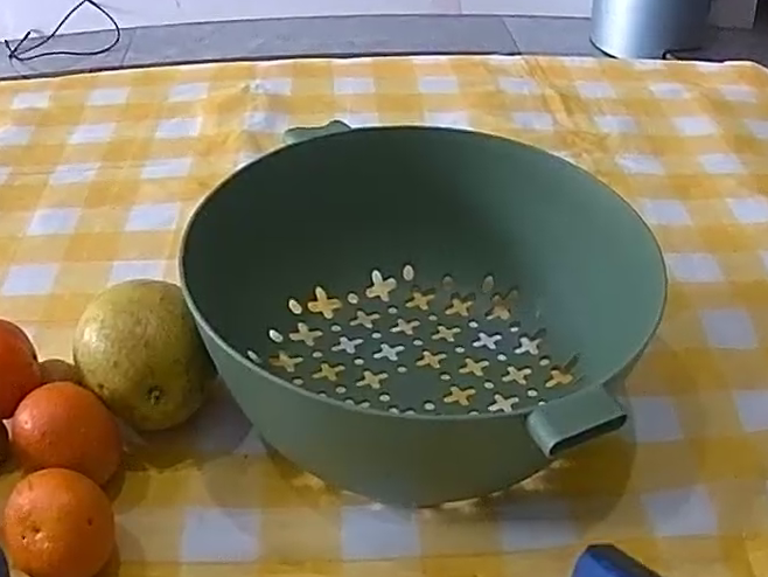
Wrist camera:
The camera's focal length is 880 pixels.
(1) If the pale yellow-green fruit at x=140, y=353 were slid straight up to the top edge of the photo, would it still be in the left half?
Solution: yes
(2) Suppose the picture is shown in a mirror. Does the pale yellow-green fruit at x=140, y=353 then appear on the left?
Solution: no
